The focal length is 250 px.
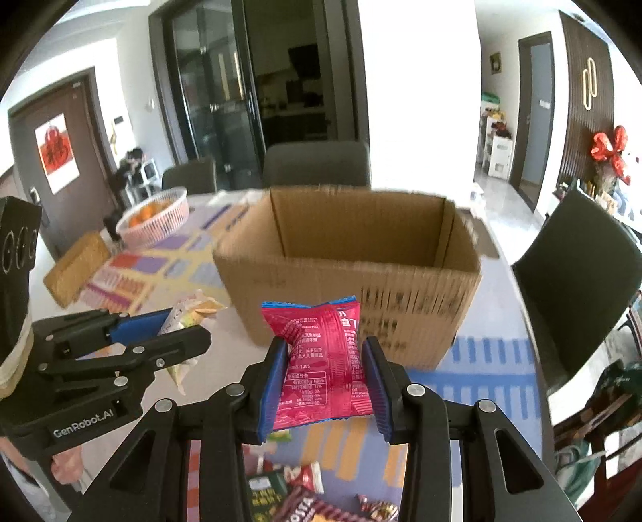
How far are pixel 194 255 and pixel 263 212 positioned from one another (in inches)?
11.16

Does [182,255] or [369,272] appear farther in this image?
[182,255]

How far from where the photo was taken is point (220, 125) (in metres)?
1.457

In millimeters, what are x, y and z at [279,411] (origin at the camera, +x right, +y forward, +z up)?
(-20, 93, -57)

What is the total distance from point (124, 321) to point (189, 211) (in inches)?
25.74

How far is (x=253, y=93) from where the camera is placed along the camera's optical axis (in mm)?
1227

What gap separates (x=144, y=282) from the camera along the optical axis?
43.9 cm

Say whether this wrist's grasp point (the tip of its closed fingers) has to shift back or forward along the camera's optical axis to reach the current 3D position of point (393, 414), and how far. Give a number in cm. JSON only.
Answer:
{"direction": "back", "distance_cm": 6.4}

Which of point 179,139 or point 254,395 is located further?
point 179,139

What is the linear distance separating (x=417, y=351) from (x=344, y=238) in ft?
0.573

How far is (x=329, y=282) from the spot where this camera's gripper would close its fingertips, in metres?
0.068

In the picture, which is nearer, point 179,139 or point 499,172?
point 179,139

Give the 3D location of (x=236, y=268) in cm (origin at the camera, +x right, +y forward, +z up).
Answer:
(-7.7, 20.5, 0.7)

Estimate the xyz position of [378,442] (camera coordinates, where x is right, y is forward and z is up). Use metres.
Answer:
(0.054, 0.204, -0.167)

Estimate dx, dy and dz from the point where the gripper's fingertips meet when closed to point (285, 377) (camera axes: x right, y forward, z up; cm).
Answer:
(-1.7, -3.4, -0.5)

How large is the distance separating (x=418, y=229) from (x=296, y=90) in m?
3.705

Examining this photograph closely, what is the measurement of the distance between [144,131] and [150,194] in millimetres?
592

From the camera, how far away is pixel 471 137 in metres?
0.985

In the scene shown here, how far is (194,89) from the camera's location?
1.256 meters

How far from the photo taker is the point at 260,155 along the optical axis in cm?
152.2

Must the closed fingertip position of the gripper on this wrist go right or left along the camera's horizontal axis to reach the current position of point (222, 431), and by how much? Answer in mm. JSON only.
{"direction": "left", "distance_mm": 29}

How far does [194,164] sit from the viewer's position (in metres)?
0.803

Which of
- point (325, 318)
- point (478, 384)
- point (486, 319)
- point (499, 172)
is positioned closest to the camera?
point (325, 318)

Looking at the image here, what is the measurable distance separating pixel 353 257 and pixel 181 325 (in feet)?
0.862

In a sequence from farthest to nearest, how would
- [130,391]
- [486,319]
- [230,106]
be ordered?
[230,106] → [486,319] → [130,391]

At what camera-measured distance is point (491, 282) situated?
34.4cm

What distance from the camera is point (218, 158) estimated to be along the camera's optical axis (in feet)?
5.473
